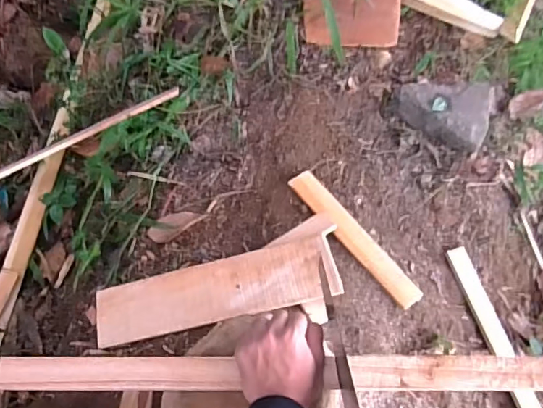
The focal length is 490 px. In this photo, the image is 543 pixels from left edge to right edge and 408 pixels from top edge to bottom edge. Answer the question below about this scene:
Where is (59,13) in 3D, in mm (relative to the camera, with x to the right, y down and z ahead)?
(-647, -575, 1475)

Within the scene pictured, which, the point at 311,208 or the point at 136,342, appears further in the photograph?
the point at 311,208

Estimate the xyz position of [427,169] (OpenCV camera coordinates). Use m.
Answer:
(0.278, -0.058, 0.938)

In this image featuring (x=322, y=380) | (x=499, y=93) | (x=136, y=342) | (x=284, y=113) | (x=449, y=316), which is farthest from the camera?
(x=499, y=93)

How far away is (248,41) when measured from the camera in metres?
1.014

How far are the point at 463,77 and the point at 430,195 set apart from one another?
0.909 feet

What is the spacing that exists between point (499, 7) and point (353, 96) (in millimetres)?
370

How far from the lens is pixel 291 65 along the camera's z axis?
99.0 centimetres

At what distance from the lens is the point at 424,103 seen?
932mm

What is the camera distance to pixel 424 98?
0.934 m

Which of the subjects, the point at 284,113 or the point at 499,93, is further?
the point at 499,93

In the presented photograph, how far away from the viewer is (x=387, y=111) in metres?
0.982

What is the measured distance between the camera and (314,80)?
3.223ft

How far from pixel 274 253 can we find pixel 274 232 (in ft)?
0.167

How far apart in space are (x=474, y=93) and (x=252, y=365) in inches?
26.96

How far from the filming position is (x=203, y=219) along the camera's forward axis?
86.4cm

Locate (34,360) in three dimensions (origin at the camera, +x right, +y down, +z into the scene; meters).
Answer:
(-0.281, 0.185, 0.534)

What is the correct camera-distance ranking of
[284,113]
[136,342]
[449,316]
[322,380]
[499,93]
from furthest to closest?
[499,93]
[284,113]
[449,316]
[136,342]
[322,380]

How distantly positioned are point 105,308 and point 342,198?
1.488ft

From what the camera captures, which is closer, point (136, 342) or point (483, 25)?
point (136, 342)

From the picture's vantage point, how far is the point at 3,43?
4.199 feet

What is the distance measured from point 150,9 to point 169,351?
2.347 ft

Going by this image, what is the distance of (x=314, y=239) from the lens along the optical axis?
31.51 inches
